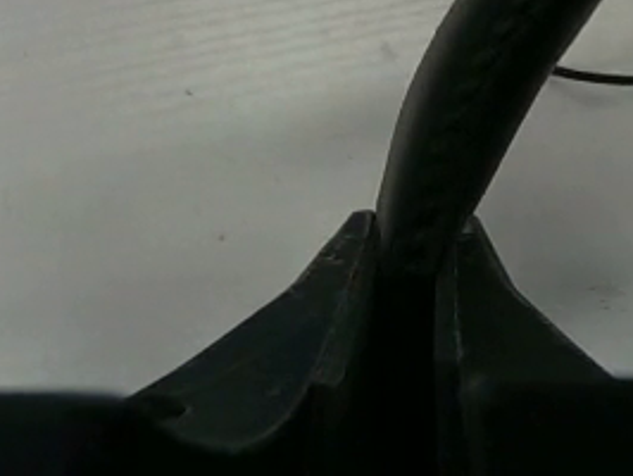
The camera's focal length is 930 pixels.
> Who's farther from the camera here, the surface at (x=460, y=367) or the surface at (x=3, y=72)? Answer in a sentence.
Of the surface at (x=460, y=367) and the surface at (x=3, y=72), the one with the larger depth is the surface at (x=3, y=72).
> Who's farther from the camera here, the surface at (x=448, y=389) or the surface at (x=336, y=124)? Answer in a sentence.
Of the surface at (x=448, y=389) and the surface at (x=336, y=124), the one with the larger depth is the surface at (x=336, y=124).
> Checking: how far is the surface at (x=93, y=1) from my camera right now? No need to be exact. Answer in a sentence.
From where the picture was taken, the surface at (x=93, y=1) is about 28 centimetres away.
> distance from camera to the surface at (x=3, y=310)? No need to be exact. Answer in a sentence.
In this image, the depth of the surface at (x=3, y=310) is roughly 29 centimetres.
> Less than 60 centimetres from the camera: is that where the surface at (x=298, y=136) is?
Yes.
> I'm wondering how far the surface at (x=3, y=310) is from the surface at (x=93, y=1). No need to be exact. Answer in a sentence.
The distance of the surface at (x=93, y=1) from the surface at (x=3, y=310) is about 9 centimetres.
